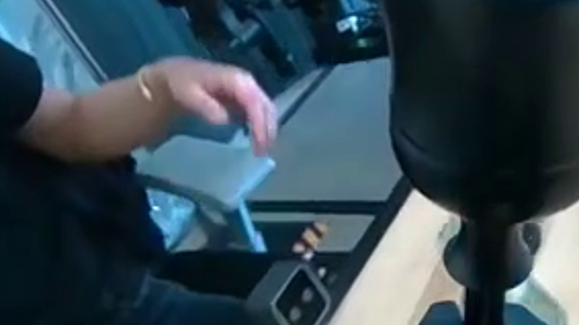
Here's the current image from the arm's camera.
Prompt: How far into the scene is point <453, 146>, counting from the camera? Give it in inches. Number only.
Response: 3.2

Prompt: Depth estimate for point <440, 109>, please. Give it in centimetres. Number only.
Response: 8.1

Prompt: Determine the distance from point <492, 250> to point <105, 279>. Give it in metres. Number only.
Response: 0.777

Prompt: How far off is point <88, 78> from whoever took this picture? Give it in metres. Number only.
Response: 2.538

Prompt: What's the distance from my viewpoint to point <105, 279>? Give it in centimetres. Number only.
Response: 81.8

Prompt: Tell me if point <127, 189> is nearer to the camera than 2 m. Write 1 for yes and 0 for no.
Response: 1

